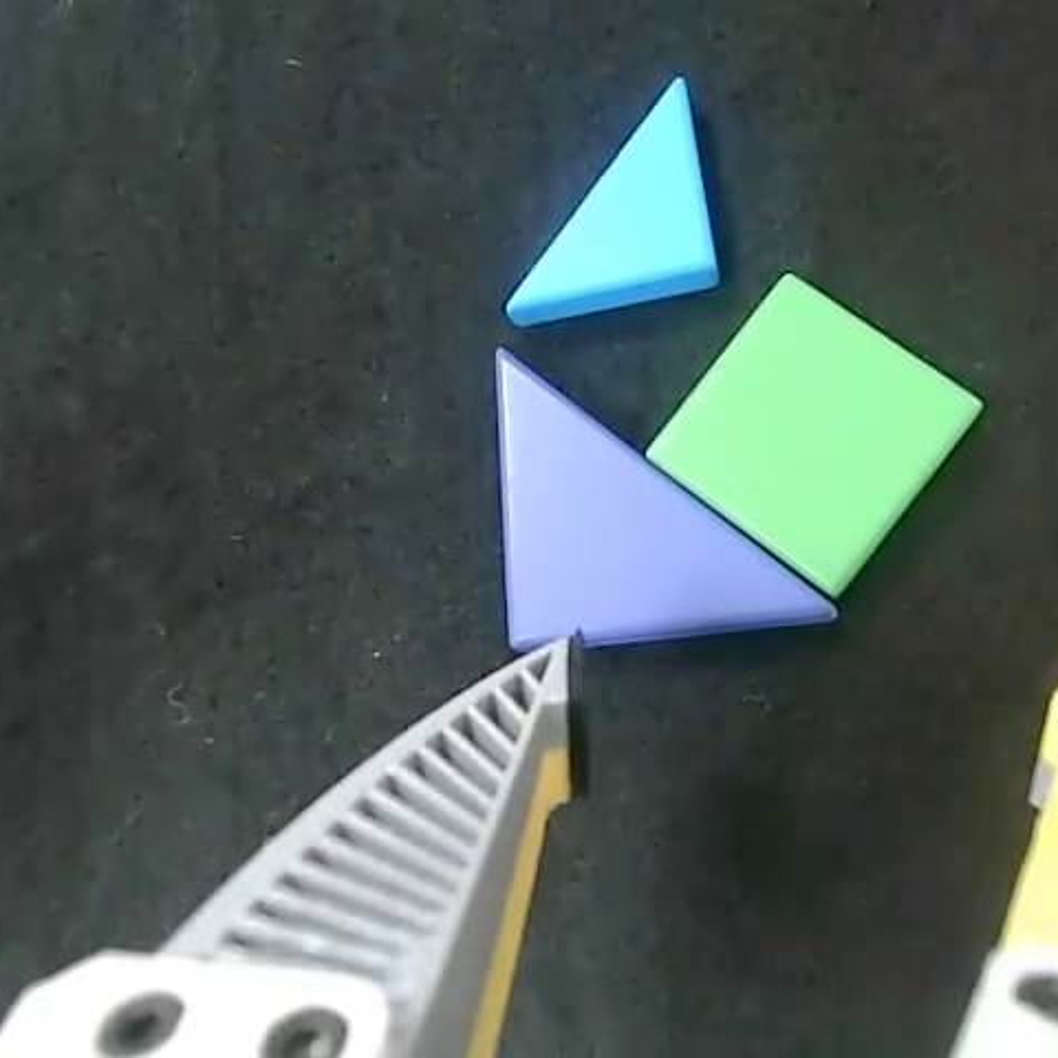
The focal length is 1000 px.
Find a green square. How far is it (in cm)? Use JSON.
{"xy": [814, 435], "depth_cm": 14.0}
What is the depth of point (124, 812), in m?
0.156
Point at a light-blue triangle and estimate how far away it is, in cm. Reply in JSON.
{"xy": [631, 219], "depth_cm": 15.5}
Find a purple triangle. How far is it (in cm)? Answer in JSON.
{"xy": [602, 543], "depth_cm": 14.2}
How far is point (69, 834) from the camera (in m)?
0.157
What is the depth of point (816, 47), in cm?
16.6
